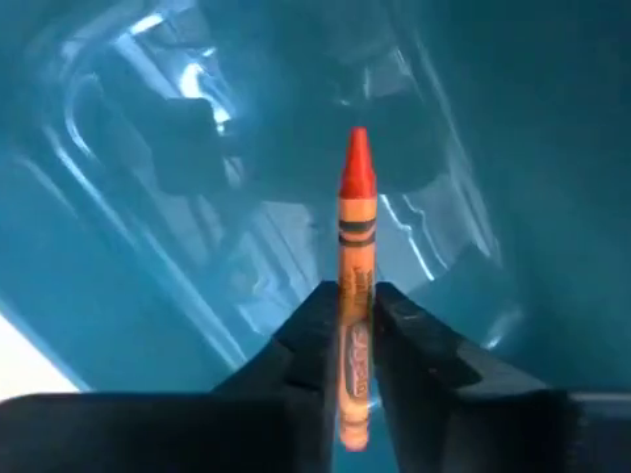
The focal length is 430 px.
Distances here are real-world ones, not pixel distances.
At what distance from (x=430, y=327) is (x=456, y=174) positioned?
0.264ft

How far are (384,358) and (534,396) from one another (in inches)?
1.87

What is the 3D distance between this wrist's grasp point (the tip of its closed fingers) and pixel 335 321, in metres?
0.026

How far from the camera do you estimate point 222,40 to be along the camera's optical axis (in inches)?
4.92

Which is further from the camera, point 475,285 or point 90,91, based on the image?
point 475,285

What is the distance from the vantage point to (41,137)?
127mm

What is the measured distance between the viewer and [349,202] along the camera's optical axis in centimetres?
8.9

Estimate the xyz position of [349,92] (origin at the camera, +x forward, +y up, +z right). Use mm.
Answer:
(134, 45, 11)

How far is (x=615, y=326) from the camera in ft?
0.376

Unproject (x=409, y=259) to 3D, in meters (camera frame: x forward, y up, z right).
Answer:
(0.159, -0.009, 0.035)

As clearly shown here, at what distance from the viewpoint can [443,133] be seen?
0.139m

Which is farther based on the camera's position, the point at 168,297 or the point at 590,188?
the point at 168,297

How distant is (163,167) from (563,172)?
11.5 cm

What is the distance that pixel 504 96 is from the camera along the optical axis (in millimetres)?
106

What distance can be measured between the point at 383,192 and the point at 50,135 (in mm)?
106

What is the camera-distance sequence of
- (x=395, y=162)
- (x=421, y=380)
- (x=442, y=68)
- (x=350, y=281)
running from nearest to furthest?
(x=421, y=380), (x=350, y=281), (x=442, y=68), (x=395, y=162)

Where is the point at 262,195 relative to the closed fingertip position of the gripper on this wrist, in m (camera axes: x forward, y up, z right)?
(0.037, 0.032, -0.030)

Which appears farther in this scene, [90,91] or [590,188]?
[90,91]

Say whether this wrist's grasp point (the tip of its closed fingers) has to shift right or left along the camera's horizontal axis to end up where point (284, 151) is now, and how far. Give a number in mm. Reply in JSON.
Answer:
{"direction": "left", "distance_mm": 22}

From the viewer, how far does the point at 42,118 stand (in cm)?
12.6

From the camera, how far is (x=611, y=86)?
0.075 meters

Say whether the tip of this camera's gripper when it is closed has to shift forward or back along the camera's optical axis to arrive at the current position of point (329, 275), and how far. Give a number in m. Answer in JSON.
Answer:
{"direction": "forward", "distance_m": 0.051}

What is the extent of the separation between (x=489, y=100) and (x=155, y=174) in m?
0.103

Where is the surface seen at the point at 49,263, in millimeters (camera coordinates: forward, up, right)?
(118, -7, -73)

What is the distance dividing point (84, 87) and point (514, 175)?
12.9 cm

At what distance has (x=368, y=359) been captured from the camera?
0.331 feet

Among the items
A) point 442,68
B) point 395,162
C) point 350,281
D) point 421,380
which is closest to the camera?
point 421,380
